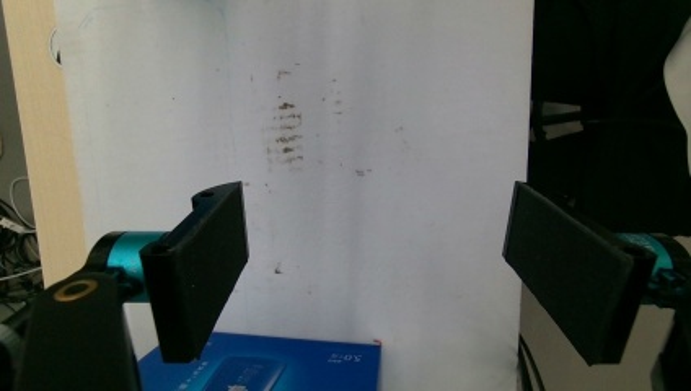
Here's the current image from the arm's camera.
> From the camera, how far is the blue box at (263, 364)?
I'd estimate 35.3 cm.
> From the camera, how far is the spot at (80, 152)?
I'd estimate 41.3 cm.
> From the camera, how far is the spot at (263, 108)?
I'd estimate 37.2 cm.
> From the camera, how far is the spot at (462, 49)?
I'd estimate 33.5 cm.
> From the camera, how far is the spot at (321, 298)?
I'd estimate 39.3 cm.
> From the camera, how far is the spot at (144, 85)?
I'd estimate 39.0 cm.
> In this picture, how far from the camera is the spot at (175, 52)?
Roughly 37.9 cm from the viewpoint.
